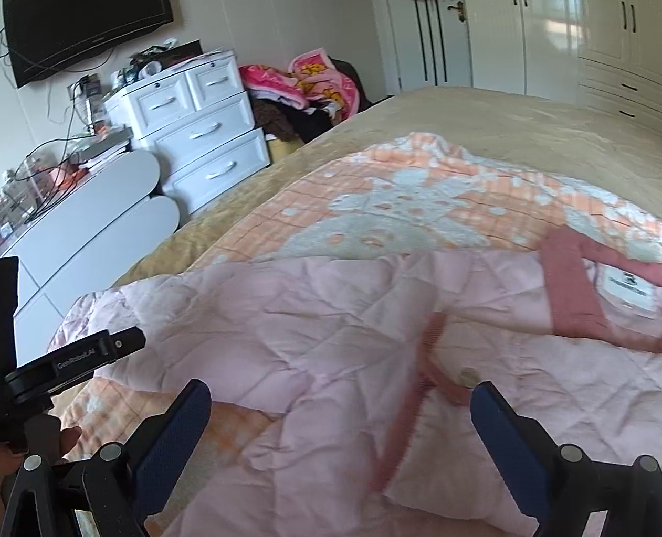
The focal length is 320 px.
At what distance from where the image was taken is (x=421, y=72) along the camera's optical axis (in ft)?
8.45

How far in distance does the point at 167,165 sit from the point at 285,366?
115.0 cm

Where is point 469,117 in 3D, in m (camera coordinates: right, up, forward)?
(0.400, 0.455, 0.813)

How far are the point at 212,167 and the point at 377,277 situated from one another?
1.18m

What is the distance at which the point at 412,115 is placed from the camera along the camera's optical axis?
2.821 ft

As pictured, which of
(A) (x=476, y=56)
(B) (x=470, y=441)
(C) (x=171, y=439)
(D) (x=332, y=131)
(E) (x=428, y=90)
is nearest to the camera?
(C) (x=171, y=439)

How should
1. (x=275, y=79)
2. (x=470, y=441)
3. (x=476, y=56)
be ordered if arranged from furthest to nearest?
1. (x=476, y=56)
2. (x=275, y=79)
3. (x=470, y=441)

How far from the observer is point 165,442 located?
7.1 centimetres

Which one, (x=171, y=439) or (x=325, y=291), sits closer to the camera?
(x=171, y=439)

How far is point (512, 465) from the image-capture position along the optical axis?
0.07 m

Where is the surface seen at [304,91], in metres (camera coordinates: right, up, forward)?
(-0.161, 1.059, 1.711)

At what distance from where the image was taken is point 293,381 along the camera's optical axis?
229mm

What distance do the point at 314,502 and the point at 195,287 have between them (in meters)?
0.27

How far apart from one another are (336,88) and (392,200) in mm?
1649

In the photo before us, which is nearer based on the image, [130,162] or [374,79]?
[130,162]

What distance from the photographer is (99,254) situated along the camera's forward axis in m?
0.89

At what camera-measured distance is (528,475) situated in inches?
2.25

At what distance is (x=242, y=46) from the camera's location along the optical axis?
1507mm

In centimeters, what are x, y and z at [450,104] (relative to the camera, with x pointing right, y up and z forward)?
(39.9, 57.0, 94.8)

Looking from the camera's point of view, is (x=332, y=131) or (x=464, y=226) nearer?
(x=464, y=226)

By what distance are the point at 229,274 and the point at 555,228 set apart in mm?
428

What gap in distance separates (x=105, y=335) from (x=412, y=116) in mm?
922

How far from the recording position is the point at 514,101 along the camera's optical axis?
3.186ft
